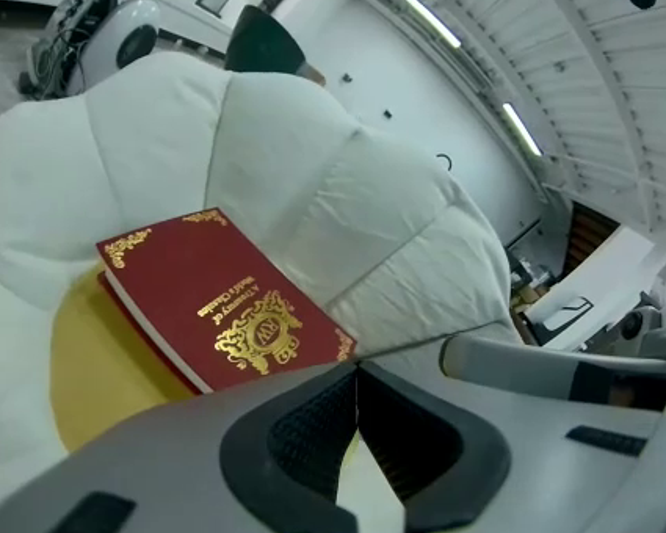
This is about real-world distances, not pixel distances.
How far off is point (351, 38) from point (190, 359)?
536.7cm

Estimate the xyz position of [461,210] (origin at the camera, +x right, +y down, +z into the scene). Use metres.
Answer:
(0.255, -0.109, 0.423)

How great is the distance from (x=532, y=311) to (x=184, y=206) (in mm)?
4553

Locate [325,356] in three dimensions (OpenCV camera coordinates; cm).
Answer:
(-1.0, 10.9, 28.2)

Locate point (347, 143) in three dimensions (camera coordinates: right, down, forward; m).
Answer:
(0.023, -0.227, 0.403)

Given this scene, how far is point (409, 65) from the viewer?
344.7 centimetres

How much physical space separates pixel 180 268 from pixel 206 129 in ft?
0.726

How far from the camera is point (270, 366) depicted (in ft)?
0.763

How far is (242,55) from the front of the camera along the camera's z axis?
1465mm

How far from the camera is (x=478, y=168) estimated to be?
4189 mm

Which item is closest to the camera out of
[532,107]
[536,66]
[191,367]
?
[191,367]

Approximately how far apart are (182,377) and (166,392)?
0.072 ft

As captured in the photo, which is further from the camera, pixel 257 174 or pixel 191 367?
pixel 257 174

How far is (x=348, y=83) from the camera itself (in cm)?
382.4

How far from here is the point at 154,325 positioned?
0.183 m

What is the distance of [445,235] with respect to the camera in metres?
0.403

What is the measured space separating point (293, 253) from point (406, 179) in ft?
0.802

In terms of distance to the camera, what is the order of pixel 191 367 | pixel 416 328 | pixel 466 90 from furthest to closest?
pixel 466 90 → pixel 416 328 → pixel 191 367

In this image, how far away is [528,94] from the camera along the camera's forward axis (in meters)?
2.366

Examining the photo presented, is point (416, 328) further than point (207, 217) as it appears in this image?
Yes

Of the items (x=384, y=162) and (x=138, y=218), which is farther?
(x=384, y=162)

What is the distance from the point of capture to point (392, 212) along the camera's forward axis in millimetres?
401

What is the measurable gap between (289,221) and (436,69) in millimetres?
5134
